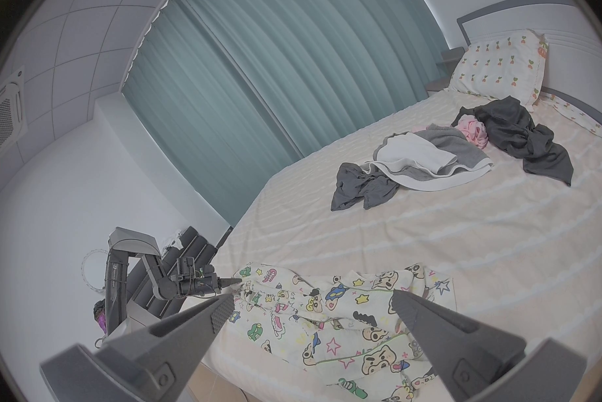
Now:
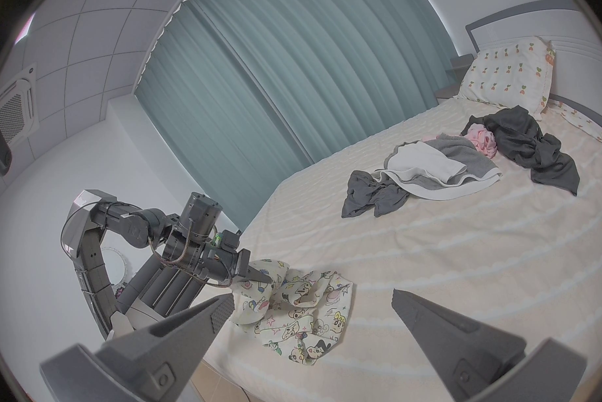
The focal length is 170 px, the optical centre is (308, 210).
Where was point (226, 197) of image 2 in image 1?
[215, 191]
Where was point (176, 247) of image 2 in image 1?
moved
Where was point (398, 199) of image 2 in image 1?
[388, 191]
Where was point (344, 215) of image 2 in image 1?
[333, 208]
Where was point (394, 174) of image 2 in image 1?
[383, 165]
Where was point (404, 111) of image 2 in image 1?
[394, 104]
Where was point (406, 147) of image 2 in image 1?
[395, 138]
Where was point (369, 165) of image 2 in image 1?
[359, 157]
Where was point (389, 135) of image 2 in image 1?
[379, 127]
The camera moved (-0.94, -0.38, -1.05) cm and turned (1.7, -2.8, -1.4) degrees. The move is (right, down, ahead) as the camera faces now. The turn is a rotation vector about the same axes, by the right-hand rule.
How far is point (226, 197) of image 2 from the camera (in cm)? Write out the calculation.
In image 1: (215, 191)
Lens distortion: too large to triangulate
Depth by eye ≈ 225.3 cm
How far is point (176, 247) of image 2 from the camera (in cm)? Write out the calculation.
In image 1: it moved, so can't triangulate
Depth by eye ≈ 23.0 cm
